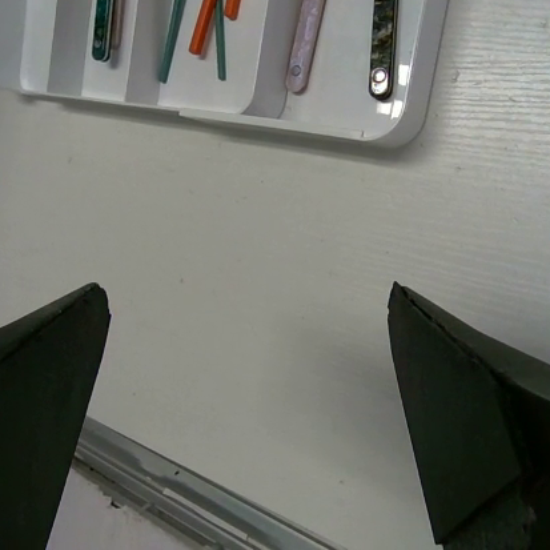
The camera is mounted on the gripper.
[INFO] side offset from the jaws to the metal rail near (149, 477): 9 cm left
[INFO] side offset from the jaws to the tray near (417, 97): 8 cm right
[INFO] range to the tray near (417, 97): 27 cm
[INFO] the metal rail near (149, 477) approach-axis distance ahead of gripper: 3 cm
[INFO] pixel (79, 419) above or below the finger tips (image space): below
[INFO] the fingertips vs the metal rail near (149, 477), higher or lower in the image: higher
